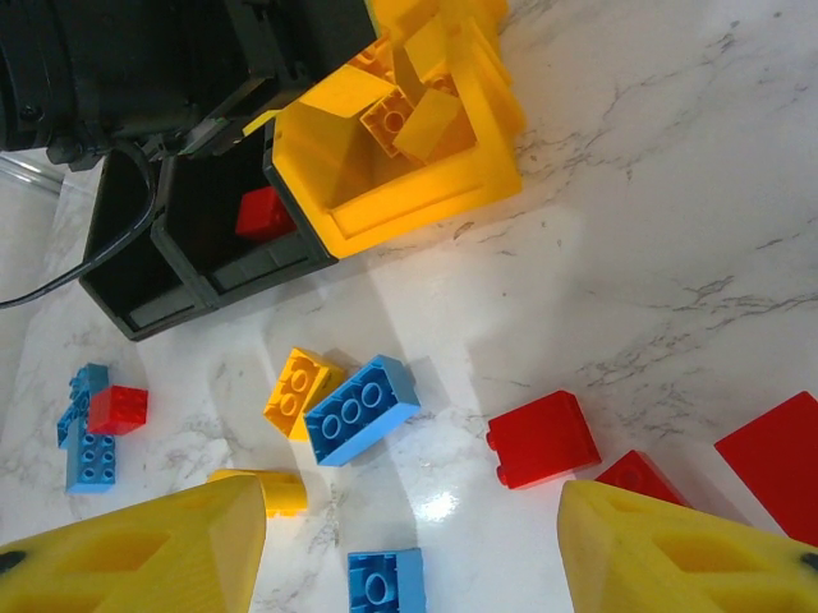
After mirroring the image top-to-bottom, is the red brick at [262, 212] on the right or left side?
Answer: left
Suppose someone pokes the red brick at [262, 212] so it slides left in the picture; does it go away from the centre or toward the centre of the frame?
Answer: away from the centre
